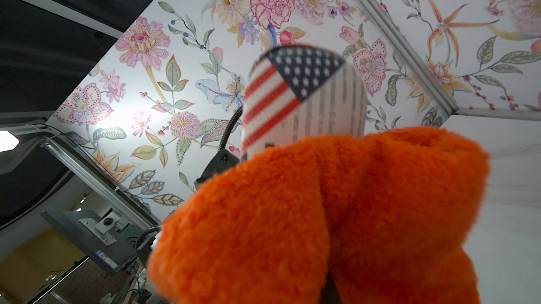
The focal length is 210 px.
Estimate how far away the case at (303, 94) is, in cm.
9.2
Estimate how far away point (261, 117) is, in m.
0.090
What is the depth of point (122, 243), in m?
0.723
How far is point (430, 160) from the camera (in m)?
0.069
